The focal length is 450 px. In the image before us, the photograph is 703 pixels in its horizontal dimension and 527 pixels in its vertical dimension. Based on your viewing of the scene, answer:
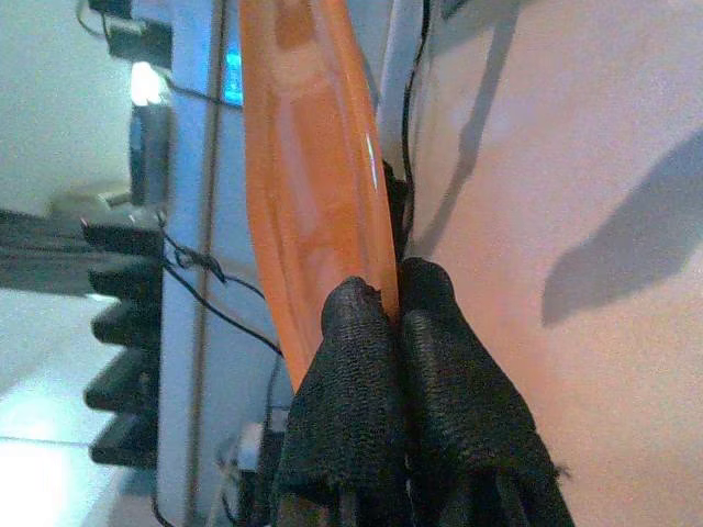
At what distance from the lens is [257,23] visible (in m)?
0.18

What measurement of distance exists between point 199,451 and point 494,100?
0.55m

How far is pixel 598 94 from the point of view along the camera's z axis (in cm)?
12.9

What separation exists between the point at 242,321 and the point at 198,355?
0.07 m

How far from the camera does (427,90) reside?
37.9cm

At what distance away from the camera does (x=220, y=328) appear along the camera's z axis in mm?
507

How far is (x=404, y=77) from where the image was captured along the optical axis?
431mm

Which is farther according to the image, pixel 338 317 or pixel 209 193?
pixel 209 193

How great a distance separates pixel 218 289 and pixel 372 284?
426mm

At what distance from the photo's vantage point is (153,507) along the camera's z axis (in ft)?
2.04

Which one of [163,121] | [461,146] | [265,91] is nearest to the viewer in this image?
[265,91]

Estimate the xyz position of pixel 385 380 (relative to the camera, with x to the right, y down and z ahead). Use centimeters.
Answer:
(0.4, 1.7, 6.5)

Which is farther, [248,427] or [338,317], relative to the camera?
[248,427]

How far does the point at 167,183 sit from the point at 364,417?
437mm

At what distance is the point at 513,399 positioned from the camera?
63mm

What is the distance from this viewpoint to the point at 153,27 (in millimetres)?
461

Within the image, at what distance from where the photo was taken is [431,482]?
0.197 feet

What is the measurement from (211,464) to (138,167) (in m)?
0.39

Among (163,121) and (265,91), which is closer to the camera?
(265,91)

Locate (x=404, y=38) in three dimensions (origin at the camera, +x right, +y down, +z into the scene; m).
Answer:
(0.048, -0.219, 0.424)

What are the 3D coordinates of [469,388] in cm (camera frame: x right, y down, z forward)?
(1.6, 1.8, 6.3)

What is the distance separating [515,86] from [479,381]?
0.556 feet

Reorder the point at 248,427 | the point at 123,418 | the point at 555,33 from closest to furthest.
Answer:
the point at 555,33
the point at 248,427
the point at 123,418
